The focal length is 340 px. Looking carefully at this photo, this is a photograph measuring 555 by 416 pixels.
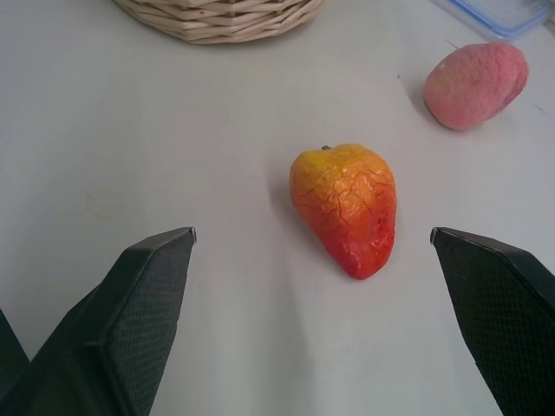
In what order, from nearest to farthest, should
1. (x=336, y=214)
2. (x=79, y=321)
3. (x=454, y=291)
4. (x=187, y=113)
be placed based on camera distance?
(x=79, y=321) → (x=454, y=291) → (x=336, y=214) → (x=187, y=113)

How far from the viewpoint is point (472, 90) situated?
24.7cm

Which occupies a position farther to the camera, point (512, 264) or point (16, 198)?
point (16, 198)

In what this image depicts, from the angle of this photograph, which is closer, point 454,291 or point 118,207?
point 454,291

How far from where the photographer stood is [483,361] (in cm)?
7.6

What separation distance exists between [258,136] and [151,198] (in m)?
0.08

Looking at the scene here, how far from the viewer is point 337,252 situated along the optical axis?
179 mm

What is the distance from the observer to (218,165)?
0.22m

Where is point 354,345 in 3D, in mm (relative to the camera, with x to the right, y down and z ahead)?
(43, 74, 182)

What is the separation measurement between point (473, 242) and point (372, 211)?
92 millimetres

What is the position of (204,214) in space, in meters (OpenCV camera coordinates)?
(-0.040, 0.004, 0.200)

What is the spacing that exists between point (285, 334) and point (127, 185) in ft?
0.40

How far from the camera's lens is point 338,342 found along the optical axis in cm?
18.1

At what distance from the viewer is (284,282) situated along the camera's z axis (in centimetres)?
19.0

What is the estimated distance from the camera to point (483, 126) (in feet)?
0.95

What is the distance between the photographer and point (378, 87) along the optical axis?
0.933 feet

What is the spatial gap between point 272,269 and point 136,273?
13.1 centimetres

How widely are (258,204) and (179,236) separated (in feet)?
0.40

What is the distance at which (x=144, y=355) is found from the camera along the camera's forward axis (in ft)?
0.22

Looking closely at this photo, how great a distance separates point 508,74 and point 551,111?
133 millimetres

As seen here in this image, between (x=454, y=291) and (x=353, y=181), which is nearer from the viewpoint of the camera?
(x=454, y=291)

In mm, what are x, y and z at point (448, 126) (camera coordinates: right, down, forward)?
(141, -65, 273)

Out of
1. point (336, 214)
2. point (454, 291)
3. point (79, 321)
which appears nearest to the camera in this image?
point (79, 321)
